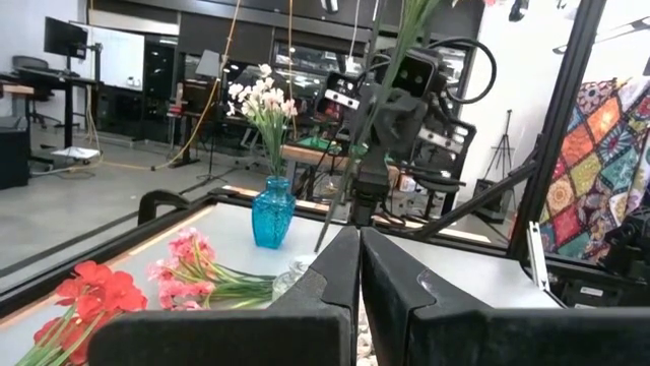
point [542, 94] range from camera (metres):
4.69
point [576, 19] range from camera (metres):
0.68
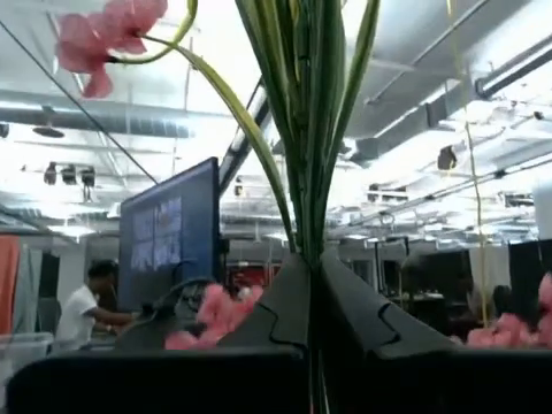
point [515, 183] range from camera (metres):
5.31
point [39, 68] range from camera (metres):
3.49
